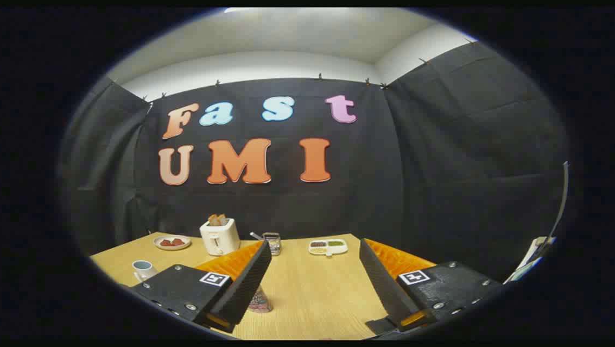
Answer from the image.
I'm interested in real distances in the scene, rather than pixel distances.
Operator: how far away is pixel (270, 197) from pixel (447, 199)
Reply in plain English.
Robot: The straight-line distance between pixel (447, 199) and pixel (270, 197) is 97.9 centimetres.
Operator: Estimate how far from the lens pixel (311, 89) is. Reply in plain English.
Robot: The distance between the camera and pixel (311, 89) comes out to 103.6 centimetres.
Operator: Along the viewing direction, how far away is pixel (408, 103)? Reply in plain English.
Robot: From the viewpoint of this photo, pixel (408, 103) is 90.6 centimetres away.
Operator: Can you tell how far pixel (343, 84) is from the camera? Reply in plain English.
Robot: The distance from the camera to pixel (343, 84) is 107.0 centimetres.
